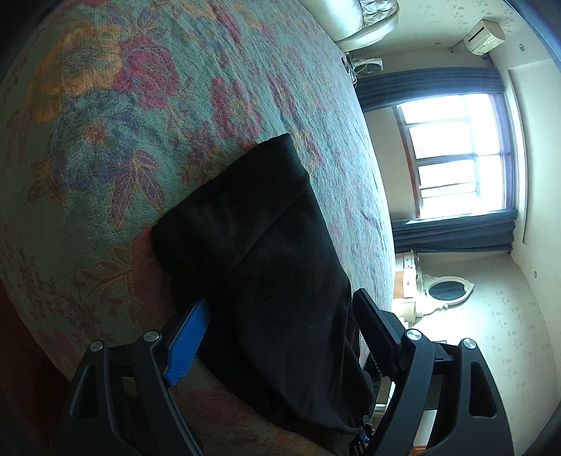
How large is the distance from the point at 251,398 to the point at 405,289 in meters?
2.92

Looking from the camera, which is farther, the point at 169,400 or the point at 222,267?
the point at 222,267

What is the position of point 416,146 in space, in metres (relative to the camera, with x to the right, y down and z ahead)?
(2.062, -1.372, 2.588)

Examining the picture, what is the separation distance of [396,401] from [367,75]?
3154 millimetres

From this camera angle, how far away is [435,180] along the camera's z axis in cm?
270.2

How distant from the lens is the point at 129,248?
0.09 meters

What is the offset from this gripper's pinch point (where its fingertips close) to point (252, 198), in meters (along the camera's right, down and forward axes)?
(-0.021, -0.062, 0.025)

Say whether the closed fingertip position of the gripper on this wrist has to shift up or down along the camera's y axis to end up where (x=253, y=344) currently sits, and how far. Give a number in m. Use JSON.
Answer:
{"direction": "down", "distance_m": 0.040}

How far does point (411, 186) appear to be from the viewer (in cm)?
286.6

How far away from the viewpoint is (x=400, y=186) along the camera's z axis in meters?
2.94

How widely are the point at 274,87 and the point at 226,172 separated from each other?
0.17 m

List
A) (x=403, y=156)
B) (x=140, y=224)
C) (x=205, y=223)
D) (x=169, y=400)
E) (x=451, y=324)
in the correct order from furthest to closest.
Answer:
(x=403, y=156), (x=451, y=324), (x=205, y=223), (x=140, y=224), (x=169, y=400)

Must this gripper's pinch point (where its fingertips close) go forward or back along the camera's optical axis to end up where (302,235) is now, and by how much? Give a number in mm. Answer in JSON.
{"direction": "forward", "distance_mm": 77}

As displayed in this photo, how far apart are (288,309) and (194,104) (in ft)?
0.59

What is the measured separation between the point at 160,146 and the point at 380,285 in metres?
0.89

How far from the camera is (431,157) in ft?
8.42

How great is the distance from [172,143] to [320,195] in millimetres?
238

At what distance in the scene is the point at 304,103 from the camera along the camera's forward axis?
318 millimetres

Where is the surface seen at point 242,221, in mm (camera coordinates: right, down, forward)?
(-26, -10, 143)

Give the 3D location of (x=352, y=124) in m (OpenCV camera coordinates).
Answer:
(0.272, -0.429, 0.716)

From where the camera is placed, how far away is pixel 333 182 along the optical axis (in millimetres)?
387

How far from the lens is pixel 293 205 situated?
201 millimetres

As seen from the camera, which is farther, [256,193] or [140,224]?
[256,193]

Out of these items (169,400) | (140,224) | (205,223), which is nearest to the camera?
(169,400)

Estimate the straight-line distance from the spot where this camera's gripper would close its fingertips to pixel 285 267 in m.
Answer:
0.05

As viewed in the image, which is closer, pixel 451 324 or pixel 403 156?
pixel 451 324

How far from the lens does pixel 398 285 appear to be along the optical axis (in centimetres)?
261.2
